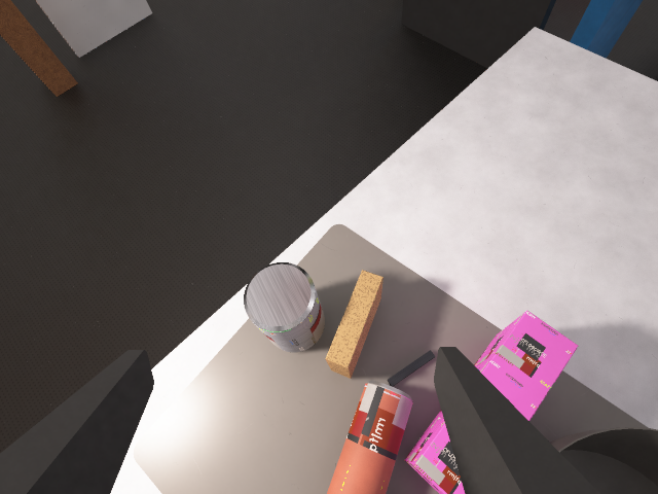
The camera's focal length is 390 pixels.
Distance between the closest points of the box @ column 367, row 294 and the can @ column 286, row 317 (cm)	2.6
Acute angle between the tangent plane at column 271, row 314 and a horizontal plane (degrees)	0
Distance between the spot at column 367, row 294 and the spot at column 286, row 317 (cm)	9.4
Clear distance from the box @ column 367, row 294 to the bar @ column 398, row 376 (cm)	3.9
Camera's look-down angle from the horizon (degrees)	63
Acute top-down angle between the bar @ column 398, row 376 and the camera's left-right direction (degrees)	32
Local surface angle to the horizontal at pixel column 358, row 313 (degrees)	0
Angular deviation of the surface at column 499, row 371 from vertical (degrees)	90
